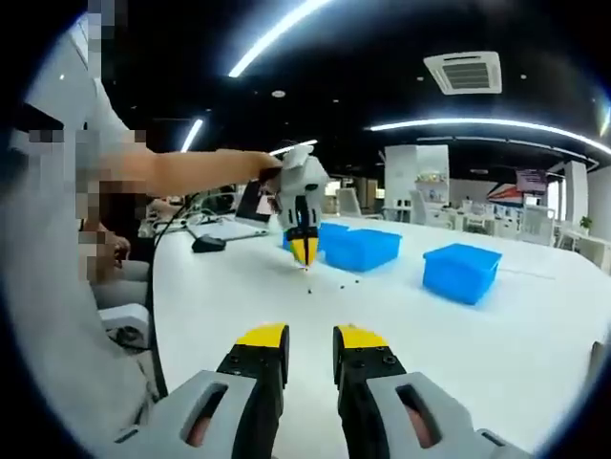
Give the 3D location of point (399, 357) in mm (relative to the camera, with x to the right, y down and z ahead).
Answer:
(84, 121, 151)

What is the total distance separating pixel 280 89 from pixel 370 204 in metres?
3.453

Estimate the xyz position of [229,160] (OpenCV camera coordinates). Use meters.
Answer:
(-0.153, -0.131, 0.338)

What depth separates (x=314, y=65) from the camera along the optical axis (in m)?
2.007

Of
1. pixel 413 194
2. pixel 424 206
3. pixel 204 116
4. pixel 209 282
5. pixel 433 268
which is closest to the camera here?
pixel 433 268

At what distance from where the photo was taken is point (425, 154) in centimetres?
349.3

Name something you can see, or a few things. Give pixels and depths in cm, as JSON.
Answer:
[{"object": "tiny dark resistor", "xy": [306, 270], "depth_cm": 38.8}]

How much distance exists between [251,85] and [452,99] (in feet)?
10.436

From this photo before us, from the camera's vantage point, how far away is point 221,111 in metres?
3.175

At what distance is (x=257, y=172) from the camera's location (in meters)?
0.377

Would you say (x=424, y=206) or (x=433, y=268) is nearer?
(x=433, y=268)

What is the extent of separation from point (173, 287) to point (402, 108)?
386.5cm

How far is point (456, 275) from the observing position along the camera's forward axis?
0.782 ft

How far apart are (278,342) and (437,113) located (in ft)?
13.221

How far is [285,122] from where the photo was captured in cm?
389.7

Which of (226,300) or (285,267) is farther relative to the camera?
(285,267)

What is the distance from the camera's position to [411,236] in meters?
0.720

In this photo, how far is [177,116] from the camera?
2.945 m
